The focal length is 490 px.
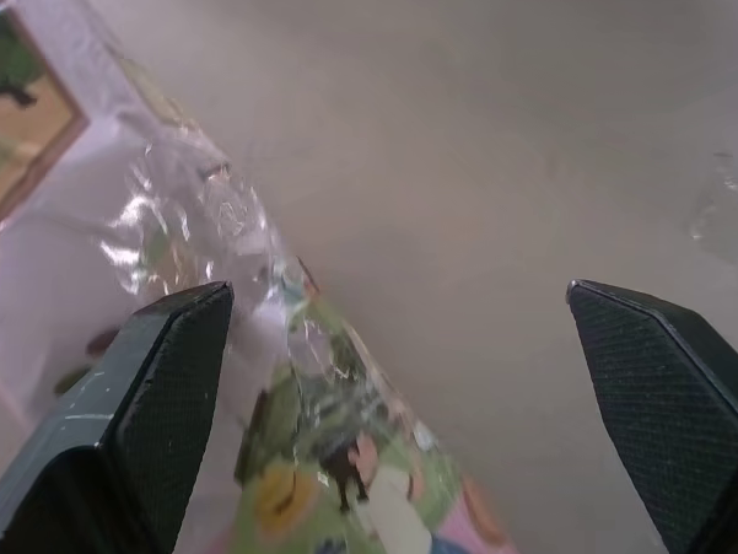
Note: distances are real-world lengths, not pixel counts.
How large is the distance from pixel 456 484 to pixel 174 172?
9.2 centimetres

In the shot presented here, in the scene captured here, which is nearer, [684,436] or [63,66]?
[684,436]

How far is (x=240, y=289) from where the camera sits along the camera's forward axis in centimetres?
10.5

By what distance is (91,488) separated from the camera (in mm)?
57

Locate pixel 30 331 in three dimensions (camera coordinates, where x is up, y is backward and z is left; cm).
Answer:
(-1.0, -8.3, 6.0)

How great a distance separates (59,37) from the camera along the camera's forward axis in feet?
0.33

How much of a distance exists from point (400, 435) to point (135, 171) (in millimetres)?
81

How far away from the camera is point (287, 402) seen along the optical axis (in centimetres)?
9.9

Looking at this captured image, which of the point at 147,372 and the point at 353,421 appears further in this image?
the point at 353,421

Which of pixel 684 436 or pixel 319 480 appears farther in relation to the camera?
pixel 319 480

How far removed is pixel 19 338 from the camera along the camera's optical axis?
0.269 ft

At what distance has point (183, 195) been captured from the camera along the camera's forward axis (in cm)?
10.2

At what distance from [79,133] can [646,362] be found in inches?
4.57

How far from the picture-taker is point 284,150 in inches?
5.36

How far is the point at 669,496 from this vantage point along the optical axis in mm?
72

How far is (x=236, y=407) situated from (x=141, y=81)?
0.251ft

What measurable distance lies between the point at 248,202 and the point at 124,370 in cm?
5.3

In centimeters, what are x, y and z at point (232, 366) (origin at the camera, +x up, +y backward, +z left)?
(-1.9, -10.4, 2.9)

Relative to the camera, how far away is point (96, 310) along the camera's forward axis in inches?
3.63

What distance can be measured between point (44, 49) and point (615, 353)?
0.13 meters

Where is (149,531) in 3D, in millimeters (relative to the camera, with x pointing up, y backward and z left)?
(-34, -64, 30)
